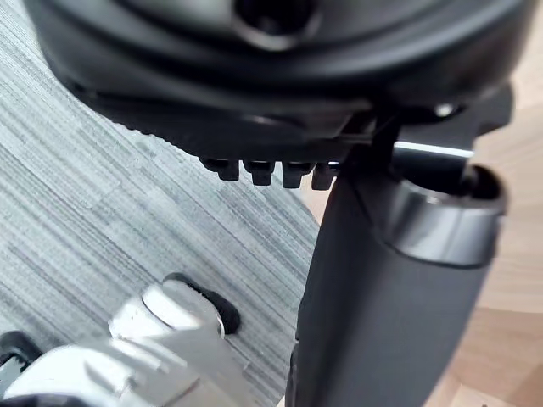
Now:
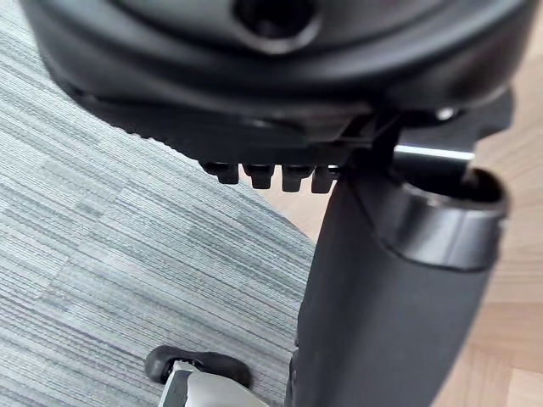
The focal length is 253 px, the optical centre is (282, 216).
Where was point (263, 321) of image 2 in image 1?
[262, 282]
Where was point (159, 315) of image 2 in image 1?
[180, 250]
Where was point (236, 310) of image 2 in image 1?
[240, 265]
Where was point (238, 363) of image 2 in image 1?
[232, 308]
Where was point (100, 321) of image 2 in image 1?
[132, 241]
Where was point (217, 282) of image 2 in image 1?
[232, 238]
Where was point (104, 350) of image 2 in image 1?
[130, 265]
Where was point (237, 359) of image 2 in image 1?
[232, 304]
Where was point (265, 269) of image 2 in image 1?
[273, 239]
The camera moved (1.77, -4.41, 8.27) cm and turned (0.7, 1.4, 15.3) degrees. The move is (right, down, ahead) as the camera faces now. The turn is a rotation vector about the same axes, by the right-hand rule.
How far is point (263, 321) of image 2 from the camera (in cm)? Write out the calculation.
Match in image 1: (262, 282)
Lens distortion: small
Corrected for the turn = (262, 282) rotated by (-0.7, -1.4, -15.3) degrees = (274, 289)
Shift in y = 289 - 321 = -32 px
Pixels from centre = 289 - 216 = 73 px
Depth = (focal length · move down - pixels from centre · move ahead) / shift = (253 · (-4.41) - 73 · 8.27) / (-32) = (-1115.73 - 603.71) / (-32) = -1719.44 / (-32) = 53.7 cm
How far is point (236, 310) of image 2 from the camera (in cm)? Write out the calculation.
Match in image 1: (240, 265)
Lens distortion: small
Corrected for the turn = (240, 265) rotated by (-0.7, -1.4, -15.3) degrees = (249, 279)
Shift in y = 279 - 310 = -31 px
Pixels from centre = 279 - 216 = 63 px
Depth = (focal length · move down - pixels from centre · move ahead) / shift = (253 · (-4.41) - 63 · 8.27) / (-31) = (-1115.73 - 521.01) / (-31) = -1636.74 / (-31) = 52.8 cm
